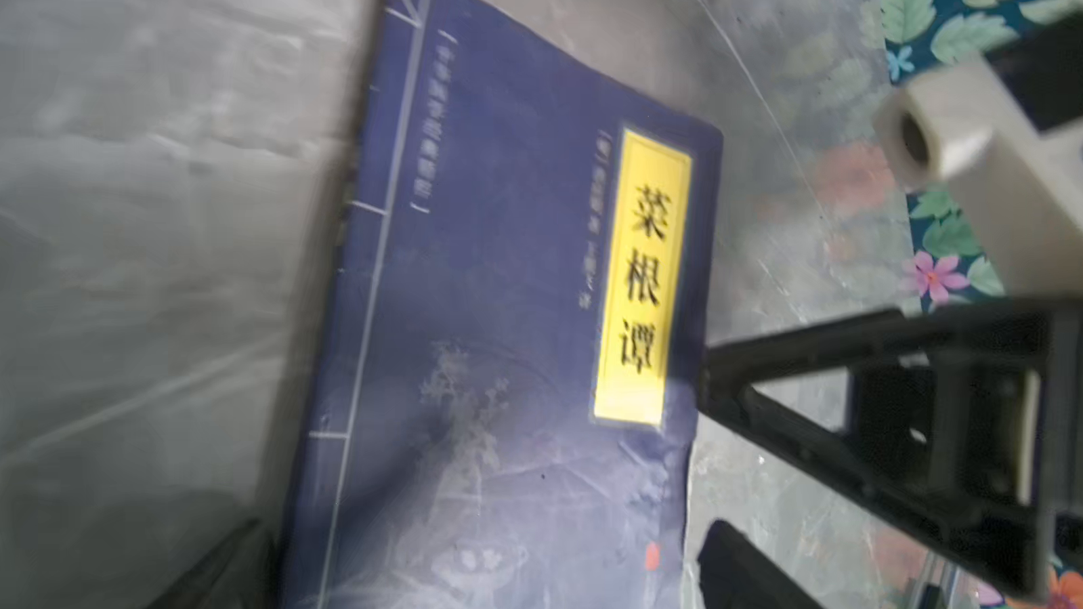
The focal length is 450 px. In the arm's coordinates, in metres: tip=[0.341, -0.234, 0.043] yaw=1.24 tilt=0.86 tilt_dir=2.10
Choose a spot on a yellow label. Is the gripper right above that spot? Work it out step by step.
Yellow label: at (647, 203)
Spot straight below the gripper: (426, 520)
Offset right in the picture ~ 0.077 m
Offset up in the picture ~ 0.087 m
Picture right, in the arm's axes = (cos(yaw), sin(yaw)) = (cos(1.24), sin(1.24)) = (0.325, 0.946)
Picture up, in the arm's axes = (-sin(yaw), cos(yaw)) = (-0.946, 0.325)
Move = offset right * picture right + offset up * picture up = 0.077 * (0.325, 0.946) + 0.087 * (-0.946, 0.325) = (-0.057, 0.101) m
Target = tip + move = (0.341, -0.234) + (-0.057, 0.101) = (0.284, -0.133) m
Length of the move = sqrt((-0.057)**2 + 0.101**2) = 0.116 m
Lined up (within 0.02 m)? 0.116 >= 0.02, so no
